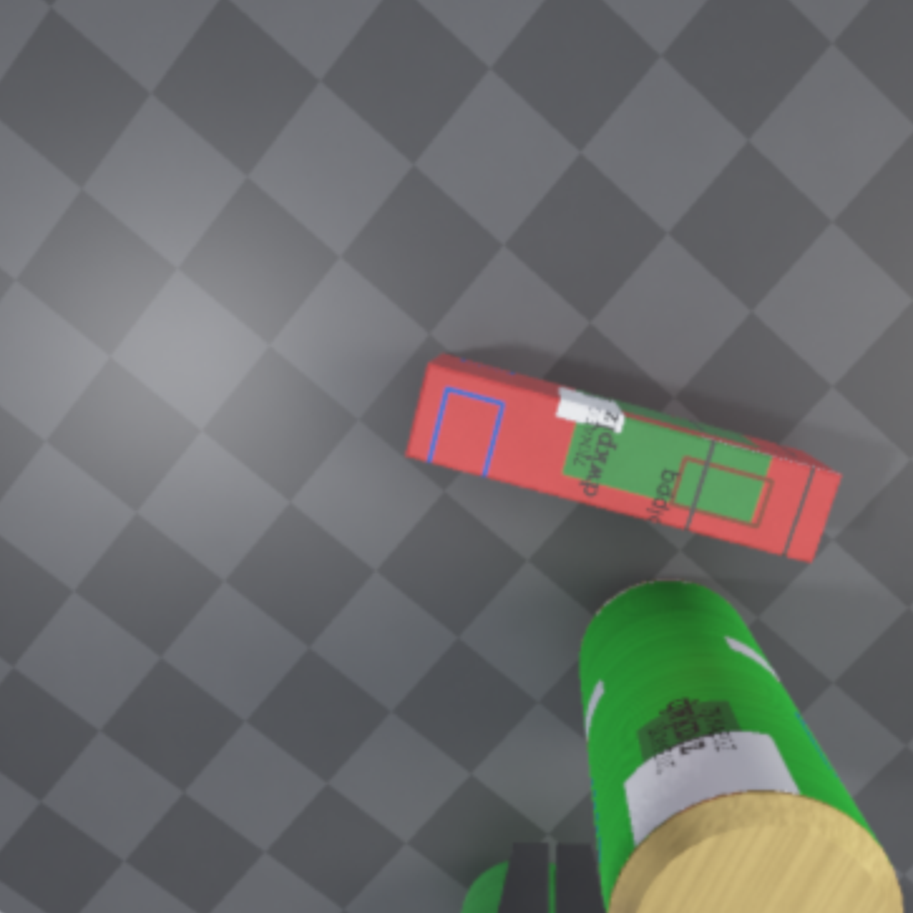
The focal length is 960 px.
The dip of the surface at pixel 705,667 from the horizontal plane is 90 degrees.
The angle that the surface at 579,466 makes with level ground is 0 degrees.
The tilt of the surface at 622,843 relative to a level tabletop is 90 degrees.
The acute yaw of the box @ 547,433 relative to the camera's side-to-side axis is 14 degrees.
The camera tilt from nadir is 11 degrees.
